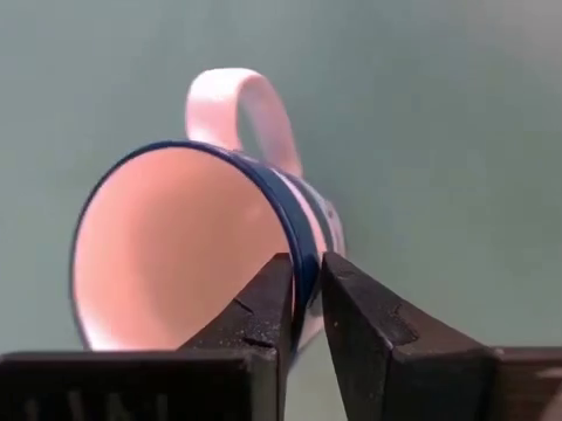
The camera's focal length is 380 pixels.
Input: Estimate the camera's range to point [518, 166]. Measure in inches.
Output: 9.1
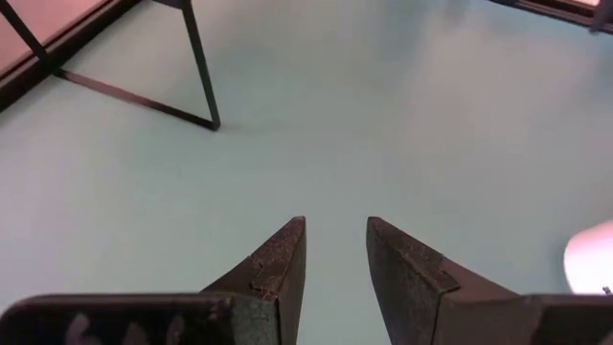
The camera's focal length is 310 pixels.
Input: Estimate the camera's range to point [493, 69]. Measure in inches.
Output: 16.9
